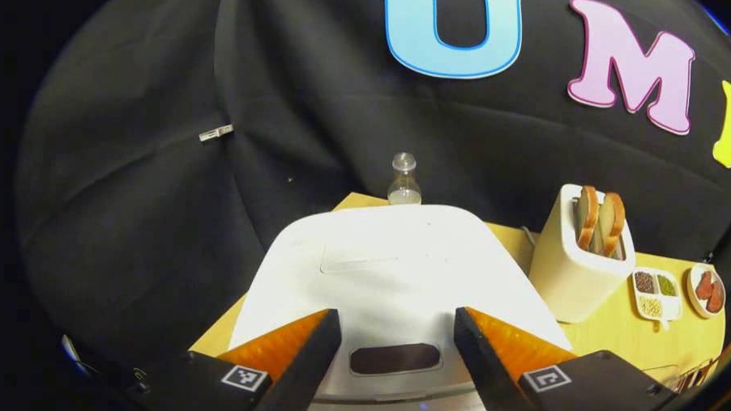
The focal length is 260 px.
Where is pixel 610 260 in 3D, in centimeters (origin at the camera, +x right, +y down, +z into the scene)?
(29.1, 7.7, 20.0)

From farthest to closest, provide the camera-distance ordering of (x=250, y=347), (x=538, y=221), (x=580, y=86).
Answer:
1. (x=538, y=221)
2. (x=580, y=86)
3. (x=250, y=347)

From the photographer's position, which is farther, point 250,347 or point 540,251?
point 540,251

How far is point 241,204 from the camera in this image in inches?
30.66

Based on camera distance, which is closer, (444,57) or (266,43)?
(444,57)

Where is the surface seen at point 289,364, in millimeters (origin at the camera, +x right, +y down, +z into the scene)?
(-35, 76, 88)

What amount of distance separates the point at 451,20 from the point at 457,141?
0.973ft

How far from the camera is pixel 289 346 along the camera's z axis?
10.6cm

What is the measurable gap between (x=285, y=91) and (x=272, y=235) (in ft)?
1.669

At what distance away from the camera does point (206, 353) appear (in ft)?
0.963

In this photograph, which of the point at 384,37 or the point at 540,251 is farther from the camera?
the point at 384,37

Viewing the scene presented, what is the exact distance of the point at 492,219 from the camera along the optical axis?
56.5cm

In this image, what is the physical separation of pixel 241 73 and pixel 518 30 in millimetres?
680

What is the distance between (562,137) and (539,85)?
131mm

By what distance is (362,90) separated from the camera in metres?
0.516

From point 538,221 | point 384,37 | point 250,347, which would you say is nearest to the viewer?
point 250,347

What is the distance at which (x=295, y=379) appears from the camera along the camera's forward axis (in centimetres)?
7.9

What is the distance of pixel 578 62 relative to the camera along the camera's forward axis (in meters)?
0.292

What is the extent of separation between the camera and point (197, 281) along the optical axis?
673mm

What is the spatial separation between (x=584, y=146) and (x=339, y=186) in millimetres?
615

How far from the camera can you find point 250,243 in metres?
0.828

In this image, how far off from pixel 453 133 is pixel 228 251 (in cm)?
76.8

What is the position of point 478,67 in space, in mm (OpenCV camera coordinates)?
(208, -304, 397)
